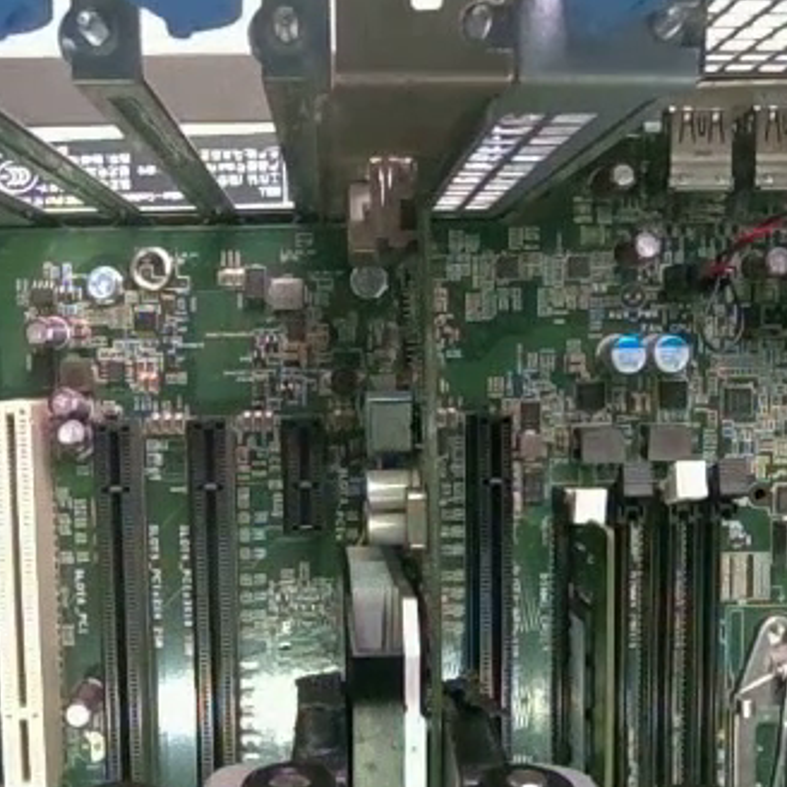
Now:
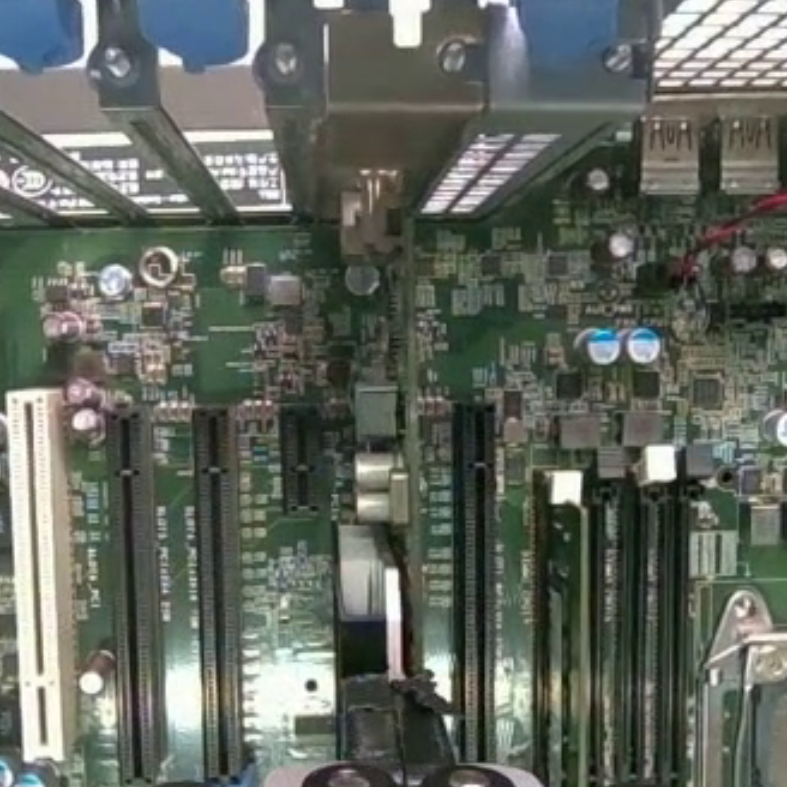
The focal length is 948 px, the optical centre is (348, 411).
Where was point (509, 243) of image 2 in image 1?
[527, 243]
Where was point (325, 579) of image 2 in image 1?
[328, 603]
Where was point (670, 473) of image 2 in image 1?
[701, 490]
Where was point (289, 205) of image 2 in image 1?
[291, 202]
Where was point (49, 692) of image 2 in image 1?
[32, 724]
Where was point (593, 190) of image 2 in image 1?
[618, 186]
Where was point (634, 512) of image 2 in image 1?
[661, 532]
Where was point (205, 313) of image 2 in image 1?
[201, 318]
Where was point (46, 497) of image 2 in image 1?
[30, 515]
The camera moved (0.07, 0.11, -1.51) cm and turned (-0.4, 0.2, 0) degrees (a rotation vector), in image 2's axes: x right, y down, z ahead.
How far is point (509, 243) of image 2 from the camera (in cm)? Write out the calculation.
Same point in image 1: (527, 243)
Lens distortion: small
Without the rotation = (527, 243) rotated by (0.4, -0.2, 0) degrees = (524, 236)
Shift in x = 524 - 509 = 15 px
Pixels from centre = 524 - 348 = 176 px
Depth = (focal length * move right - pixels from centre * move ahead) / shift = (948 * 0.07 - 176 * (-1.51)) / 15 = (66.36 - (-265.76)) / 15 = 332.12 / 15 = 22.1 cm
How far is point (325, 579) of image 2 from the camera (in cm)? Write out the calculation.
Same point in image 1: (328, 603)
Lens distortion: small
Without the rotation = (328, 603) rotated by (0.4, -0.2, 0) degrees = (325, 596)
Shift in y = 596 - 579 = 17 px
Pixels from centre = 596 - 411 = 185 px
Depth = (focal length * move down - pixels from centre * move ahead) / shift = (948 * 0.11 - 185 * (-1.51)) / 17 = (104.28 - (-279.35)) / 17 = 383.63 / 17 = 22.6 cm
